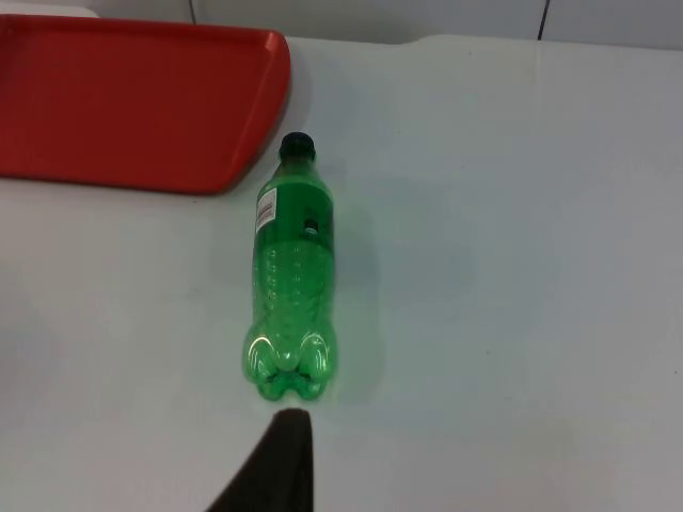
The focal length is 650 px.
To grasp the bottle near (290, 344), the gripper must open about 5.6 cm.
